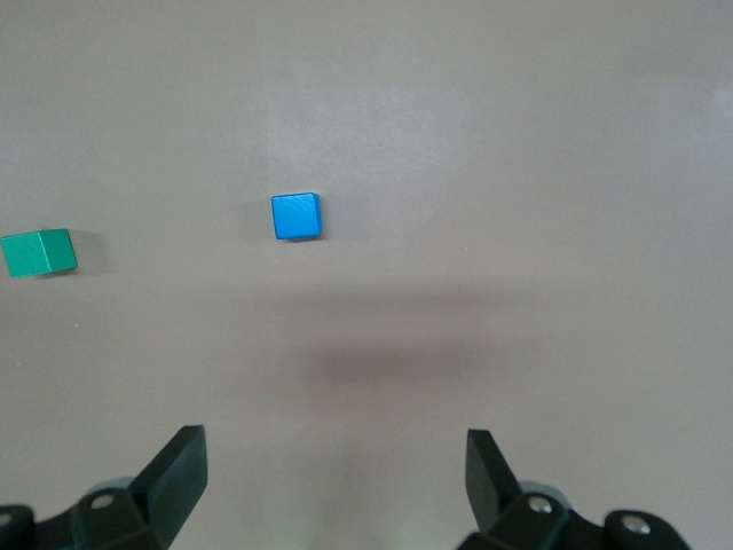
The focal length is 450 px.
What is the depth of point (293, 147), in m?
0.540
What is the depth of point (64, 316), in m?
0.576
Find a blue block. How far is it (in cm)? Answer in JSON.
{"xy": [296, 212], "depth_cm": 50.8}
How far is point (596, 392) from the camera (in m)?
0.593
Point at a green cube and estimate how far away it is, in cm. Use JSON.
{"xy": [39, 252], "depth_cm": 51.3}
